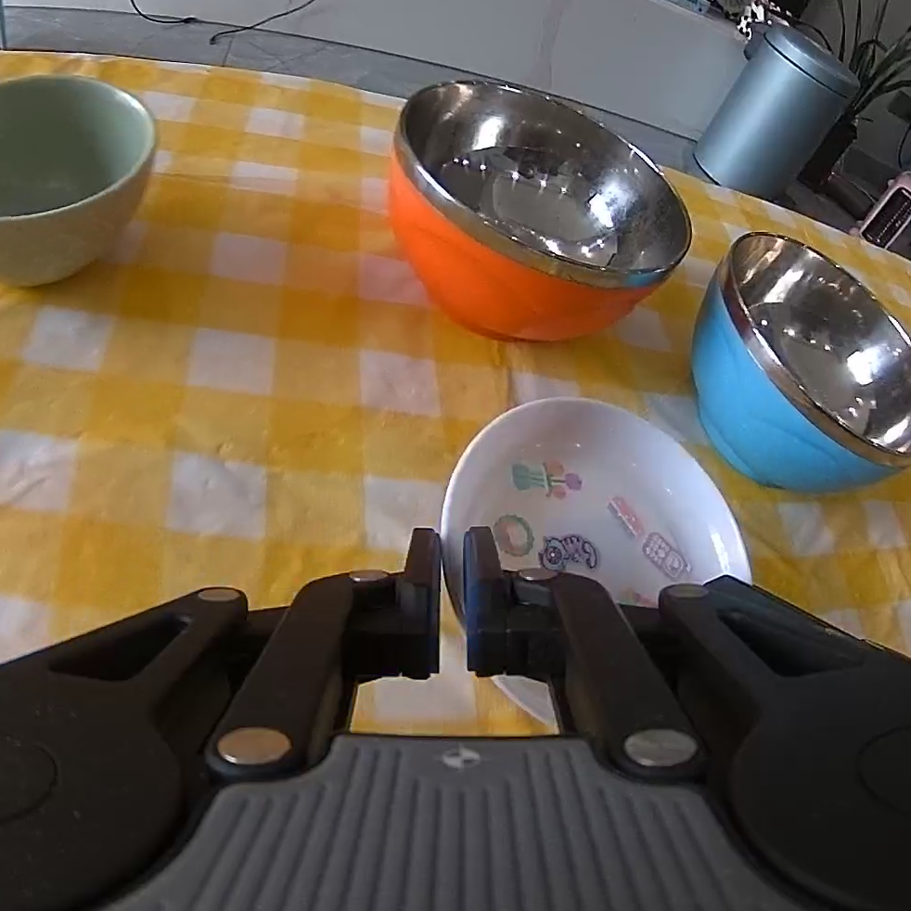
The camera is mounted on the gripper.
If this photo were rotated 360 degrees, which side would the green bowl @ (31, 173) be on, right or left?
left

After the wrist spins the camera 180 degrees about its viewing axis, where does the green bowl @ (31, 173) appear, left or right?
right

